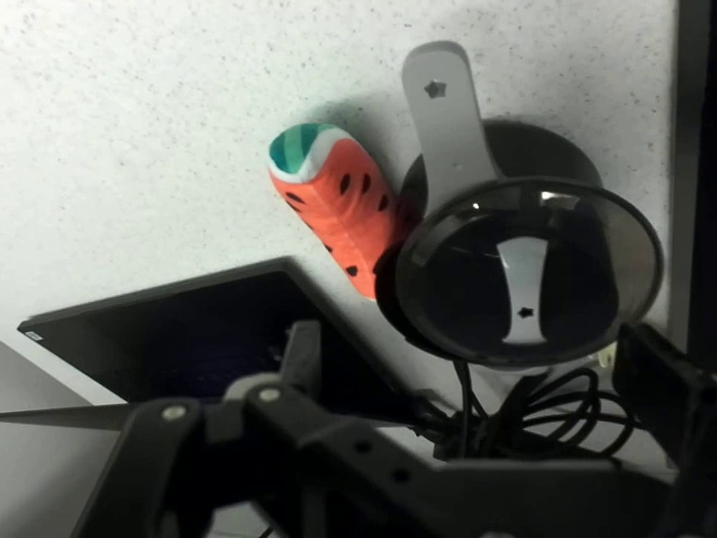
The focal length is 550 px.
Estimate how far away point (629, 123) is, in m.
0.264
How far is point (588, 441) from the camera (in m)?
0.481
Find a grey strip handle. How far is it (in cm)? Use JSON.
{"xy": [438, 79], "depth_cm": 18.7}
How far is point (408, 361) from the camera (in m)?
0.476
